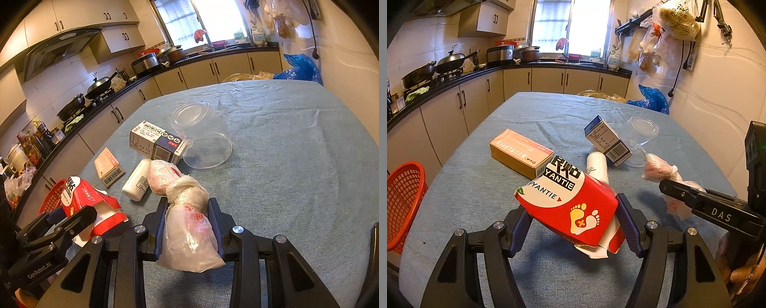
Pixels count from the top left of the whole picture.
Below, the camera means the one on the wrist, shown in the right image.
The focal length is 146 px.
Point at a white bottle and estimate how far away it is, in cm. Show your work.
Pixel: (597, 166)
Edges: (586, 169), (607, 167)
Apparent size = √((607 − 586)² + (169 − 167)²) = 21 px
Physical size ≈ 2.9 cm
Distance = focal length × physical size ÷ apparent size = 146 × 2.9 ÷ 21 = 20.2 cm
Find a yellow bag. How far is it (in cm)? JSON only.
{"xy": [600, 95], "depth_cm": 96.3}
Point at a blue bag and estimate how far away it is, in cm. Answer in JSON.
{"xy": [652, 97], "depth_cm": 81.1}
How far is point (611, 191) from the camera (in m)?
0.121
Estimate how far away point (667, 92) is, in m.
0.734
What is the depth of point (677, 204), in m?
0.140
